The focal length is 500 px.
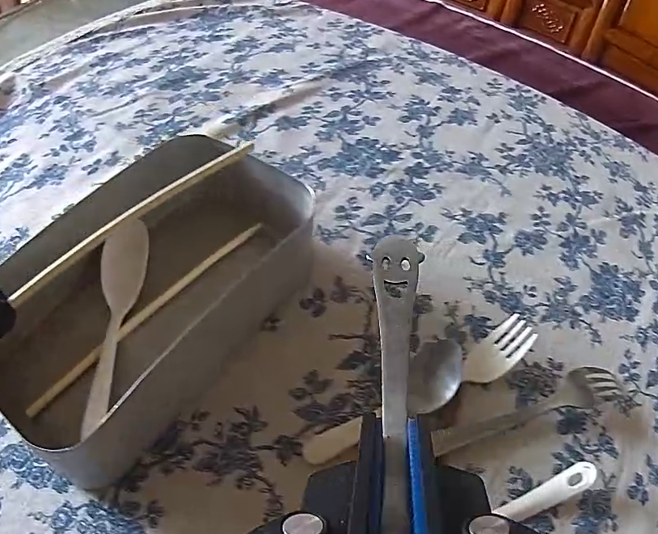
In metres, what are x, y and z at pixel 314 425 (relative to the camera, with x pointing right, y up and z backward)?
(-0.009, -0.083, -0.253)

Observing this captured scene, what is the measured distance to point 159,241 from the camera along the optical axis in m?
0.326

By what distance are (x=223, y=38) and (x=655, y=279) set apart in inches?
21.39

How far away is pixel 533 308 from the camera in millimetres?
318

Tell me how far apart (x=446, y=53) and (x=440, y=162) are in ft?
0.836

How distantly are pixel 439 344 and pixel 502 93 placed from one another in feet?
1.259

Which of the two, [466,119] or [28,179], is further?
[466,119]

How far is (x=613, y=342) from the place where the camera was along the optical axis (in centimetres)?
30.4

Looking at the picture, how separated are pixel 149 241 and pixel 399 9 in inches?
36.25

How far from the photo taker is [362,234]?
0.350 m

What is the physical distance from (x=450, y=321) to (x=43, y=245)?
10.03 inches

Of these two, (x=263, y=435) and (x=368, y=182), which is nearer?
(x=263, y=435)

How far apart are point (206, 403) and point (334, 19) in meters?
0.563

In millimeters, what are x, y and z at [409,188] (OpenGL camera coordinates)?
(63, 63, -391)

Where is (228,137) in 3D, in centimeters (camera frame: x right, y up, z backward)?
(-8.9, 11.2, -41.8)

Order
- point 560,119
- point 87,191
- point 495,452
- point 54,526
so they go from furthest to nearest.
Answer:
point 560,119, point 87,191, point 495,452, point 54,526

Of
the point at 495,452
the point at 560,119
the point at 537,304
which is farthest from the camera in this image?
the point at 560,119

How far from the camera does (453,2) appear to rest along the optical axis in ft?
3.717

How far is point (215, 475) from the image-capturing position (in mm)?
229

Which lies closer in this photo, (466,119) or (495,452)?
(495,452)

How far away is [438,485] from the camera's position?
0.294 ft

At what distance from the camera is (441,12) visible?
1.028 m

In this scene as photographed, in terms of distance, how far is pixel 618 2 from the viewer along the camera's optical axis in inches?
35.29
